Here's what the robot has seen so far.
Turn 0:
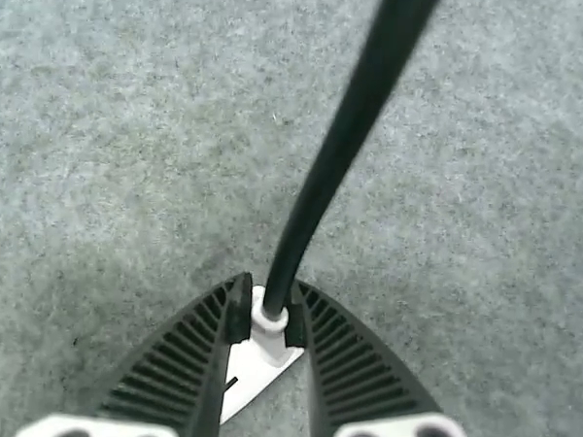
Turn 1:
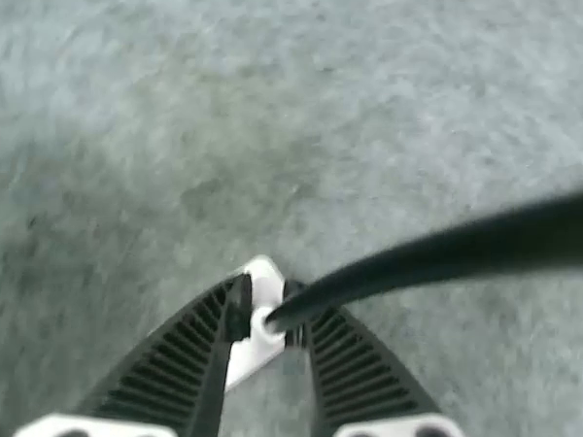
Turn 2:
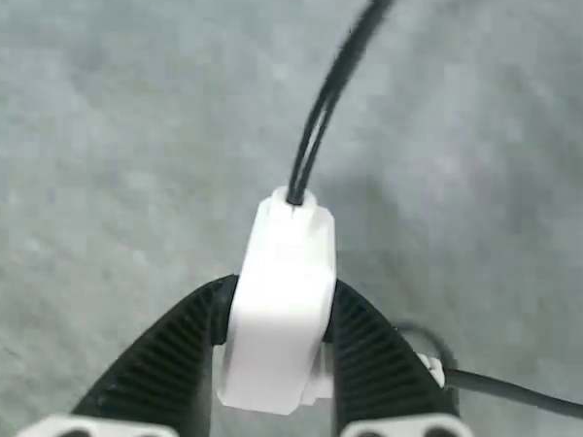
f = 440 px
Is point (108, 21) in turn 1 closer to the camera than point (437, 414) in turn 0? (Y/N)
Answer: N.
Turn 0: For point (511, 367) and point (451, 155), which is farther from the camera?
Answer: point (451, 155)
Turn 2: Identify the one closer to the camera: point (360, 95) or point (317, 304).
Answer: point (317, 304)
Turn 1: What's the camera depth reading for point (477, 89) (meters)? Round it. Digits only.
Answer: 0.19
